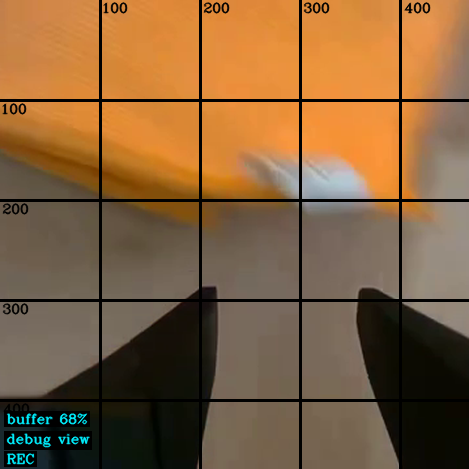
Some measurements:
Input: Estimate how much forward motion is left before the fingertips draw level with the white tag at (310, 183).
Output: Only counting the approach direction, the white tag at (310, 183) is forward of the fingertip plane by 2.1 centimeters.
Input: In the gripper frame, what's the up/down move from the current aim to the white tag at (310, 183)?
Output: Looking through the wrist camera, the vertical separation between the gripper's forward line and the white tag at (310, 183) is 2.7 centimeters up.
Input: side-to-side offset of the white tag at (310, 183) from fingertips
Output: I need to move sideways to line up with the white tag at (310, 183), and the move is 0.4 centimeters to the right.
